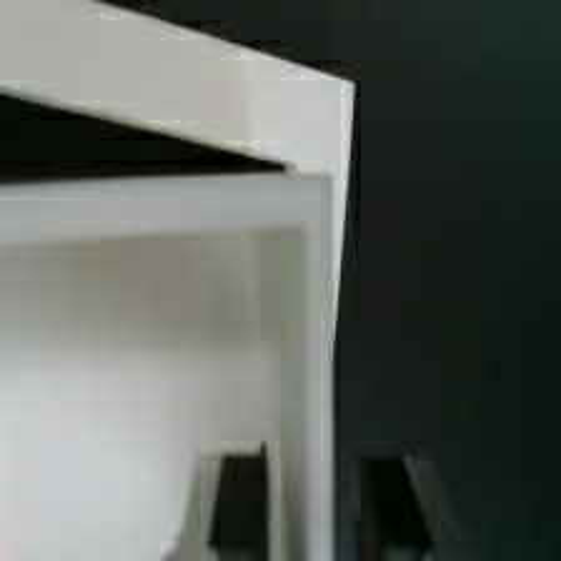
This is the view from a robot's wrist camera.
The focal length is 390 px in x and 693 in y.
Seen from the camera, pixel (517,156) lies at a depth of 198 mm.
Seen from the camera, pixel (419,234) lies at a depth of 191 mm.
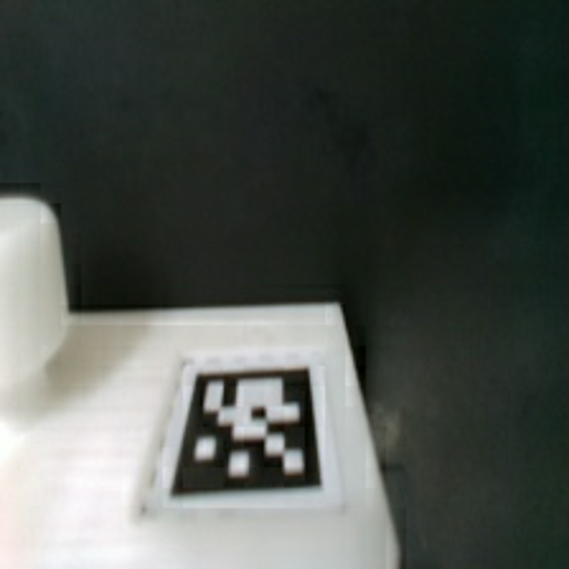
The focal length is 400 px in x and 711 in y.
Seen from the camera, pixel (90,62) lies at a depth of 75 mm.
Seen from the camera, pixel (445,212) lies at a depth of 84 mm.
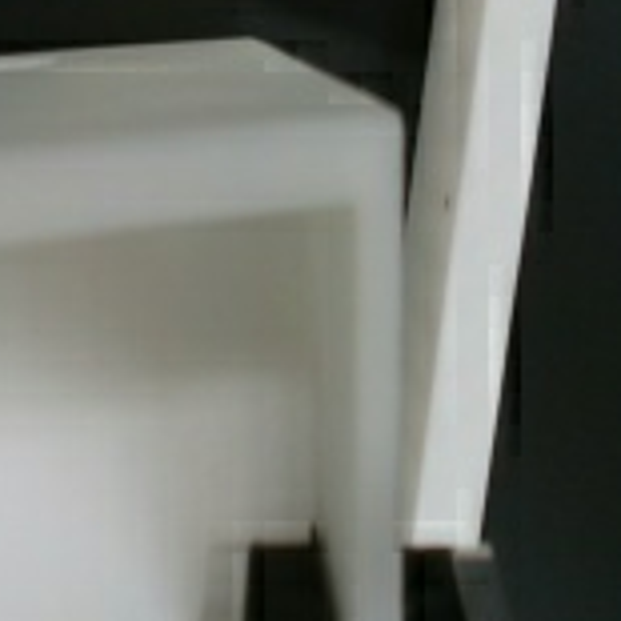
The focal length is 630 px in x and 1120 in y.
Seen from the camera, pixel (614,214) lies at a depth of 212 mm.
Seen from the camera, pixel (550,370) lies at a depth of 213 mm.
